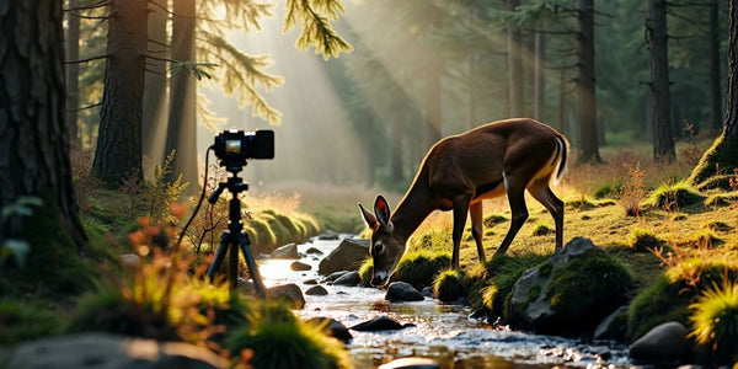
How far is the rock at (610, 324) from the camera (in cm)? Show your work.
Endpoints: (595, 329), (626, 329)
Physical span ≈ 28.2 cm
Span in the image = 626 - 595 = 31 px
Focal length ≈ 810 px
Distance = focal length · physical span / span in the image = 810 · 28.2 / 31 = 736.8 cm
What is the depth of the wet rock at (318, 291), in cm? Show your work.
Endpoints: (304, 291), (328, 291)
Physical span ≈ 30.8 cm
Span in the image = 328 - 304 = 24 px
Distance = focal length · physical span / span in the image = 810 · 30.8 / 24 = 1039.5 cm
